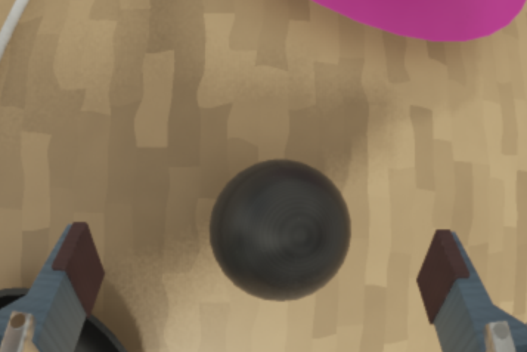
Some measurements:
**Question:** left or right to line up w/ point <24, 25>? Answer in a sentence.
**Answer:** To reach point <24, 25>, the hand has to go left.

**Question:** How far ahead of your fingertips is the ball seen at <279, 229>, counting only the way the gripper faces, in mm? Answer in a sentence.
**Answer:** The along-axis distance from the fingertips to the ball seen at <279, 229> works out to 12 mm.

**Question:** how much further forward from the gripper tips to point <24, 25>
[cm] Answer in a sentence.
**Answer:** Along the gripper's pointing direction, point <24, 25> lies ahead of the fingertips by 9.7 cm.

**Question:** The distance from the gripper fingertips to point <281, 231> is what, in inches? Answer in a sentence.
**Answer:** Right now, point <281, 231> is 0.5 in from the gripper tips.

